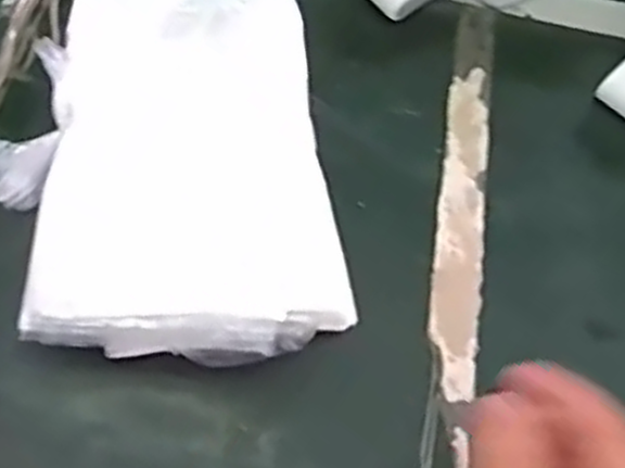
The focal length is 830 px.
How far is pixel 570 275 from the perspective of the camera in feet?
1.753

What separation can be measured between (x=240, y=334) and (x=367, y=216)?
12.7 centimetres

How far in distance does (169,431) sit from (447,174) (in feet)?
0.778

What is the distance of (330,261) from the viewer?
0.486 metres

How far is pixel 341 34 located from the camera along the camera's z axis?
22.91 inches

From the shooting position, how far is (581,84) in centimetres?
60.2

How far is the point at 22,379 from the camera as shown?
445 mm

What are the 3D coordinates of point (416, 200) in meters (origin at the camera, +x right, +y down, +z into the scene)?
(0.063, -0.022, 0.537)

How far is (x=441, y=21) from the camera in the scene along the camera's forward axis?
1.987ft

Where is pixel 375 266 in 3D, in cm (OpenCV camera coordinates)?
(3.6, 1.8, 51.2)

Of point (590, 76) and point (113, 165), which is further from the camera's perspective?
point (590, 76)

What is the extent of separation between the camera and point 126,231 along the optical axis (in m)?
0.465

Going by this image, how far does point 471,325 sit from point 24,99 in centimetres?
30.7

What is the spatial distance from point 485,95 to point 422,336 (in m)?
0.182

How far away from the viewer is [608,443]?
343 mm

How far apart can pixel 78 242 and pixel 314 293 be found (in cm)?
13.3

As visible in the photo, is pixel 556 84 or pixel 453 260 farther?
pixel 556 84

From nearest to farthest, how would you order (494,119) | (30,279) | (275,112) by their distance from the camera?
1. (30,279)
2. (275,112)
3. (494,119)

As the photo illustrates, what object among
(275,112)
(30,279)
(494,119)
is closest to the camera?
(30,279)

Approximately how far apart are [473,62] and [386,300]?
0.193 meters

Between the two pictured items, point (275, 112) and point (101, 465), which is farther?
point (275, 112)

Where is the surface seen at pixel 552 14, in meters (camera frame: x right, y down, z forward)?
(0.176, -0.164, 0.634)

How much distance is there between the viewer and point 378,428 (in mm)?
468
